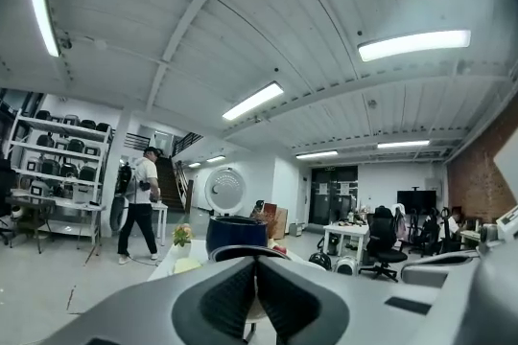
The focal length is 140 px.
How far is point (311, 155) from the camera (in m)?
3.758
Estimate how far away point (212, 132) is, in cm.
364.7
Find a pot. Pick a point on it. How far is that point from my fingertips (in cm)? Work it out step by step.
Where the fingertips would meet: pixel (263, 253), depth ≈ 11.0 cm
Pot: pixel (226, 230), depth ≈ 55.1 cm
Forward = object depth − fingertip depth = 55.1 − 11.0 = 44.1 cm
Right of the fingertips ≈ -11.1 cm
Down from the fingertips ≈ 11.8 cm
Straight-line distance = √(forward² + right² + down²) = √(44.1² + (-11.1)² + 11.8²) = 47.0 cm
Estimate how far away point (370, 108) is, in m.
2.031
